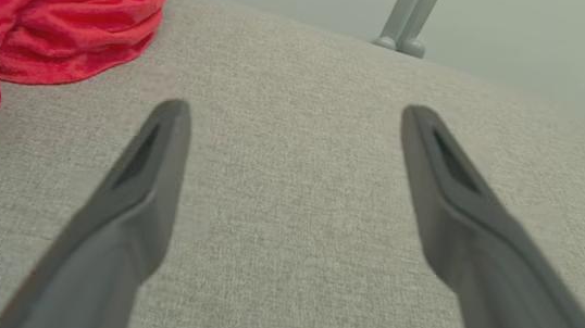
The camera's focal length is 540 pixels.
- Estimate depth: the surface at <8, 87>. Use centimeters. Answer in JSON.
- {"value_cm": 26.9}
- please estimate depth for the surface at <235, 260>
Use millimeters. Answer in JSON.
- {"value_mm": 241}
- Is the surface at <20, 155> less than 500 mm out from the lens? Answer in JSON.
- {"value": true}
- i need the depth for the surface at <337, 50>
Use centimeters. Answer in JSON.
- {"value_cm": 42.7}
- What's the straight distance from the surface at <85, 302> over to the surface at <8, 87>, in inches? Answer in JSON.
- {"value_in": 9.6}
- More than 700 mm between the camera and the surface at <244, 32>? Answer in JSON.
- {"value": false}
